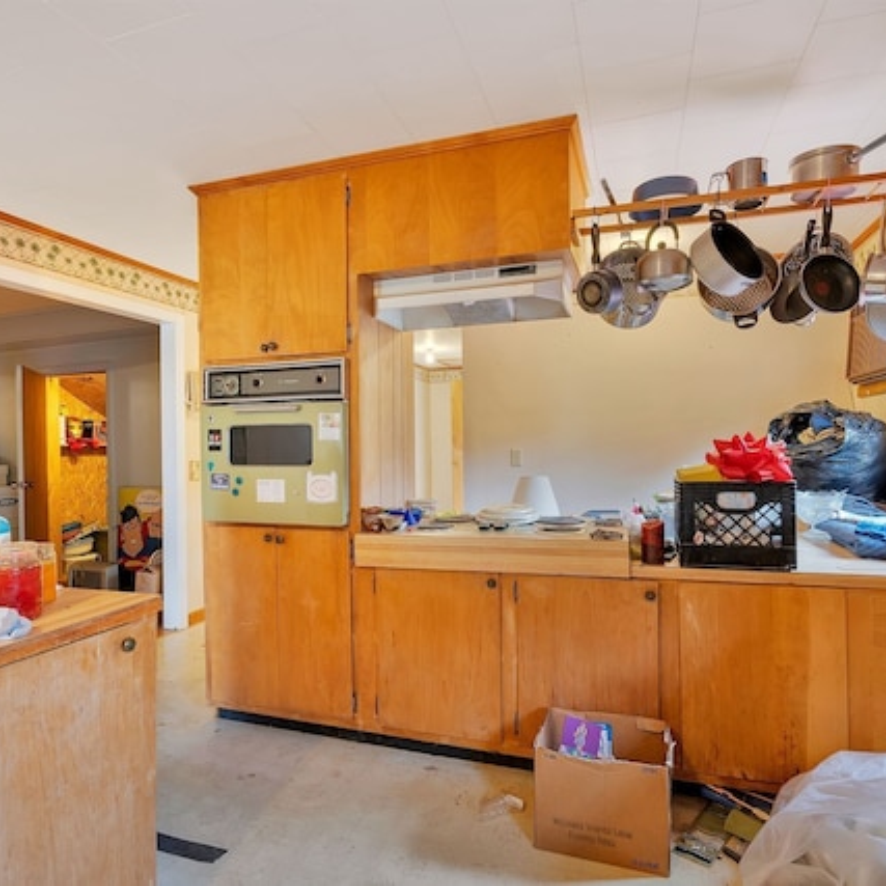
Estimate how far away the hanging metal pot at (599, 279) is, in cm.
226.2
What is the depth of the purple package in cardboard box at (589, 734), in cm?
193.1
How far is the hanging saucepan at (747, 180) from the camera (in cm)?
206.8
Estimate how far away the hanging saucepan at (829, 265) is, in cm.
203.1
